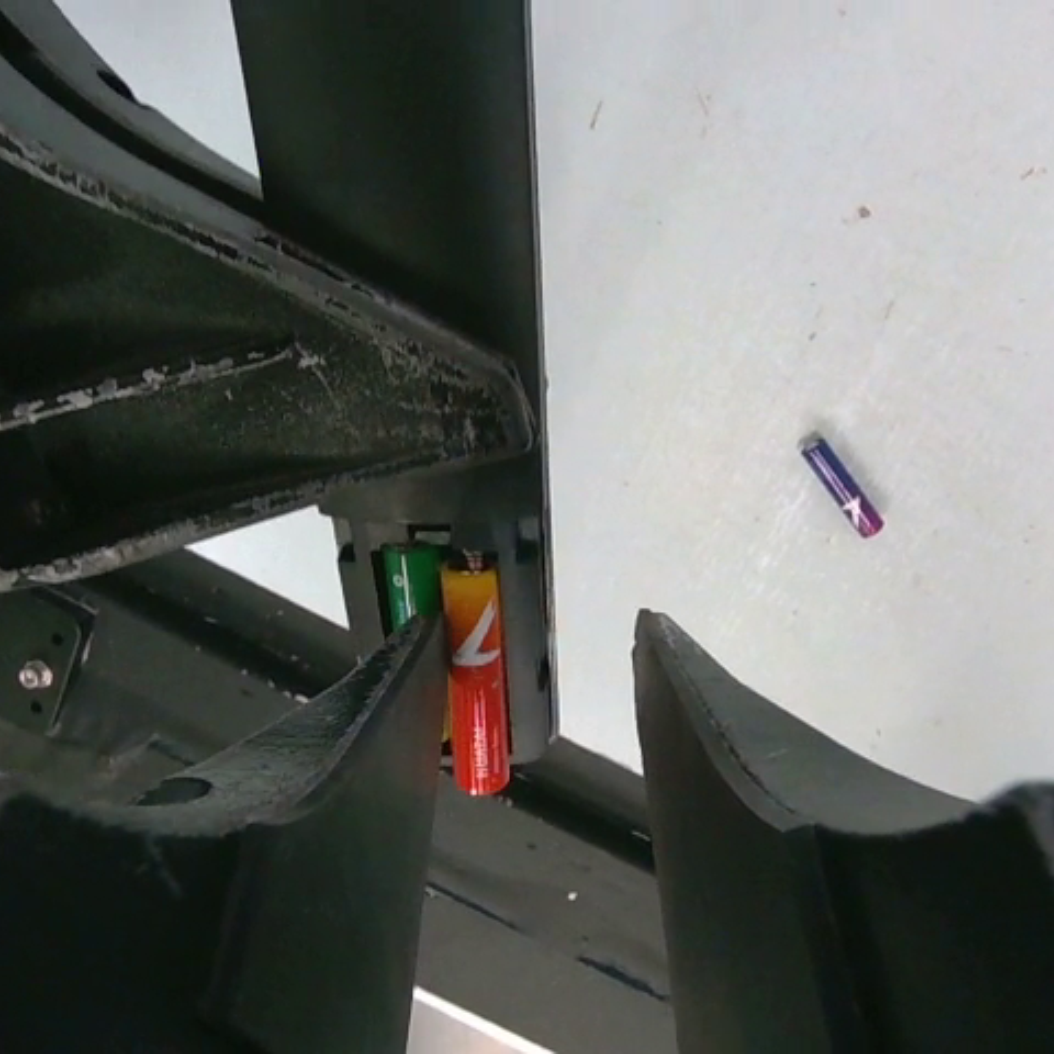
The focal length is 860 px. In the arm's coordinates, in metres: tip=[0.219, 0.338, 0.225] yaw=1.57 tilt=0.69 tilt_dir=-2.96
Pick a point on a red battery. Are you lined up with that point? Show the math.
Red battery: pixel (471, 587)
Going straight down, the gripper lands at: (541, 622)
Gap right in the image ~ -0.012 m
Gap up in the image ~ 0.007 m
Image right, in the arm's axes = (cos(yaw), sin(yaw)) = (cos(1.57), sin(1.57)) = (0.001, 1.000)
Image up, in the arm's axes = (-sin(yaw), cos(yaw)) = (-1.000, 0.001)
Move = gap right * image right + gap up * image up = -0.012 * (0.001, 1.000) + 0.007 * (-1.000, 0.001) = (-0.007, -0.012) m
Target = tip + move = (0.219, 0.338) + (-0.007, -0.012) = (0.212, 0.326) m
Length of the move = sqrt((-0.007)**2 + (-0.012)**2) = 0.014 m
Lined up (within 0.02 m)? 0.014 < 0.02, so yes
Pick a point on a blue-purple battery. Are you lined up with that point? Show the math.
Blue-purple battery: pixel (839, 484)
Going straight down, the gripper lands at: (541, 622)
Gap right in the image ~ 0.084 m
Gap up in the image ~ -0.006 m, ignoring height (the point only appears above the landing spot because of the viewpoint)
Image right, in the arm's axes = (cos(yaw), sin(yaw)) = (cos(1.57), sin(1.57)) = (0.001, 1.000)
Image up, in the arm's axes = (-sin(yaw), cos(yaw)) = (-1.000, 0.001)
Move = gap right * image right + gap up * image up = 0.084 * (0.001, 1.000) + (-0.006) * (-1.000, 0.001) = (0.006, 0.084) m
Target = tip + move = (0.219, 0.338) + (0.006, 0.084) = (0.225, 0.422) m
Length of the move = sqrt(0.006**2 + 0.084**2) = 0.084 m
Lined up (within 0.02 m)? 0.084 >= 0.02, so no
